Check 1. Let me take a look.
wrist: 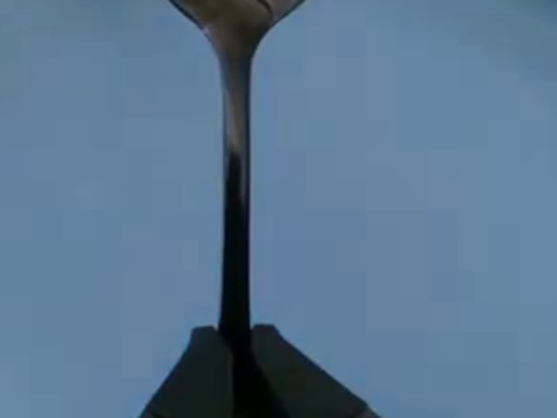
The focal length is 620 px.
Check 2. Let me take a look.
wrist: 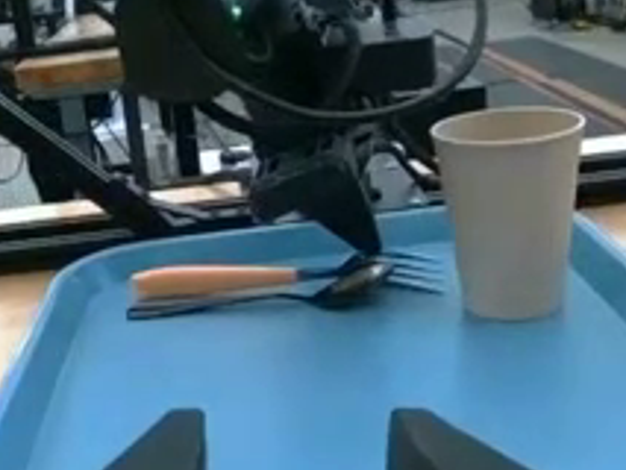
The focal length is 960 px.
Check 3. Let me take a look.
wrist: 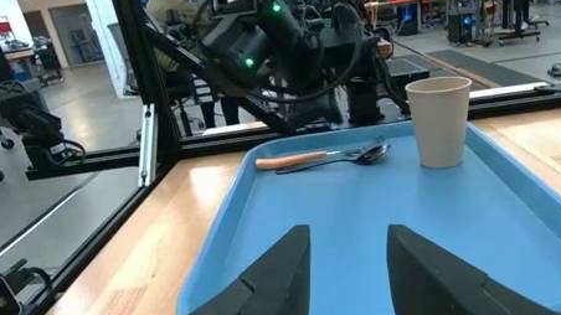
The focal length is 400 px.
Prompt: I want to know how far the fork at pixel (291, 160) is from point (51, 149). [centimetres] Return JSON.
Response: {"result_cm": 46.7}

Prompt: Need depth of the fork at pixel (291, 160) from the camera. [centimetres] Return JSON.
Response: {"result_cm": 59.5}

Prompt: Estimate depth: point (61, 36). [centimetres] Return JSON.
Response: {"result_cm": 510.0}

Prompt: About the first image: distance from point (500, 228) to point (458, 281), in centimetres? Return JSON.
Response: {"result_cm": 2.3}

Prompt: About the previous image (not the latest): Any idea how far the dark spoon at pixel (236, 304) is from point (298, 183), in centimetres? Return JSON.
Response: {"result_cm": 11.4}

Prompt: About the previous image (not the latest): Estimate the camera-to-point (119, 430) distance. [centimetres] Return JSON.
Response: {"result_cm": 46.0}

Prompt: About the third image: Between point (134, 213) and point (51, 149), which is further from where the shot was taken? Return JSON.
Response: {"result": "point (51, 149)"}

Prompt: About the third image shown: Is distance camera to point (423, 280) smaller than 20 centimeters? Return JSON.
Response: {"result": true}

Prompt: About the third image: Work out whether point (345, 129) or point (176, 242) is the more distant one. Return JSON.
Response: {"result": "point (345, 129)"}

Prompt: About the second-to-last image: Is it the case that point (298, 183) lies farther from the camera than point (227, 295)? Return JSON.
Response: {"result": false}

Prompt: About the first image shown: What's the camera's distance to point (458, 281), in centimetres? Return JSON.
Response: {"result_cm": 21.9}

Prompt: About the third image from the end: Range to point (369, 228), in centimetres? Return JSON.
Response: {"result_cm": 22.8}

